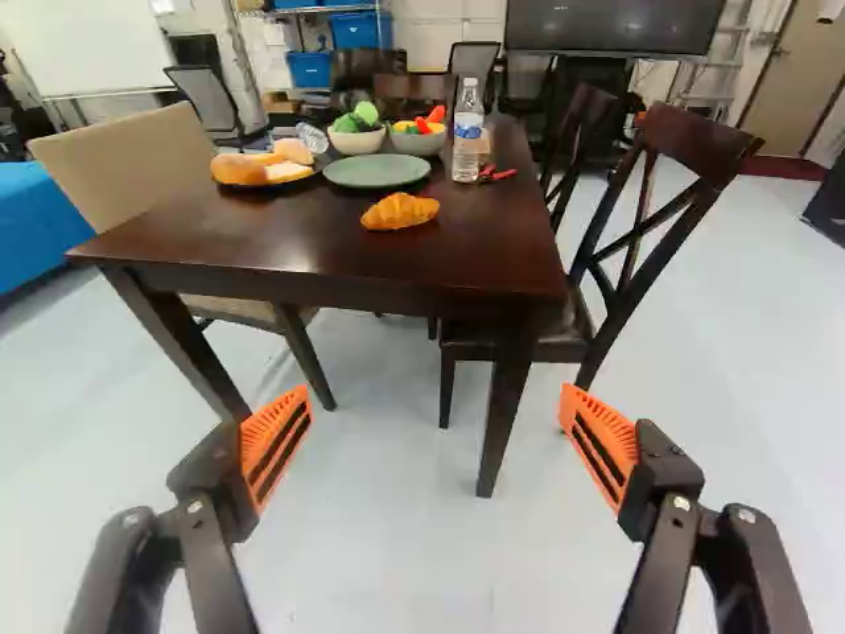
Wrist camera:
need width of the croissant
Give it in cm. Answer: The croissant is approximately 6.2 cm in width.
The croissant length, in cm? Answer: In the real world, the longest dimension of the croissant is about 12.5 cm.
distance the plate and the dark chair seen at (696,141)
Give it in cm. Answer: Straight-line distance, the plate to the dark chair seen at (696,141): 64.2 cm.
